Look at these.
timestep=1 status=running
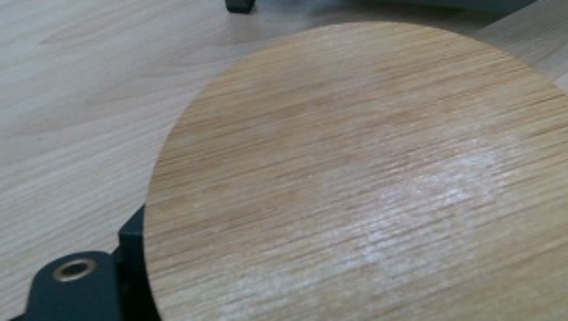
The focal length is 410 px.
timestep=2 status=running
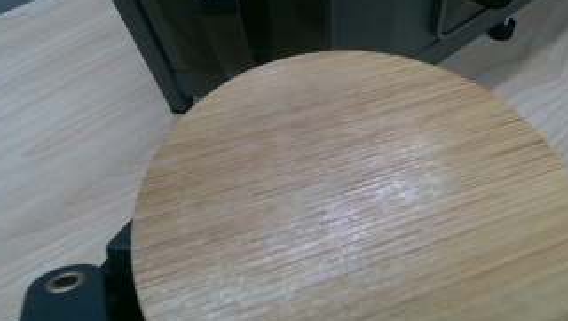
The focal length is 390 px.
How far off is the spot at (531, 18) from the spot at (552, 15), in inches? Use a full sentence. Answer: In the real scene, the spot at (552, 15) and the spot at (531, 18) are separated by 0.7 in, point to point.
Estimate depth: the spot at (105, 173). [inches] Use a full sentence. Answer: The distance from the camera to the spot at (105, 173) is 8.4 in.
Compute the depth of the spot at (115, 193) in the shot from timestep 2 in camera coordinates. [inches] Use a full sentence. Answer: Measured from the camera, the spot at (115, 193) in the shot from timestep 2 is 8.1 in away.
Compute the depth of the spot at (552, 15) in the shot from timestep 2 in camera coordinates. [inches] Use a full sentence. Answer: In camera coordinates, the spot at (552, 15) in the shot from timestep 2 has a depth of 10.4 in.
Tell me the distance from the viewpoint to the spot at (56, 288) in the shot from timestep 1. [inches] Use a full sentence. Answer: The camera is separated from the spot at (56, 288) in the shot from timestep 1 by 2.6 in.
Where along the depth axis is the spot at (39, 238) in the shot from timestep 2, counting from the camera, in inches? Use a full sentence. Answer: The picture puts the spot at (39, 238) in the shot from timestep 2 at a depth of 7.7 in.
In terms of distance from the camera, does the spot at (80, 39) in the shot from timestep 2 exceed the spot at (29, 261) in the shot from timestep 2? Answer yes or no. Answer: Yes.
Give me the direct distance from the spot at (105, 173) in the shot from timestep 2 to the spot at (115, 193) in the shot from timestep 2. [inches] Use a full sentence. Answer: In the real scene, the spot at (105, 173) in the shot from timestep 2 and the spot at (115, 193) in the shot from timestep 2 are separated by 0.7 in, point to point.
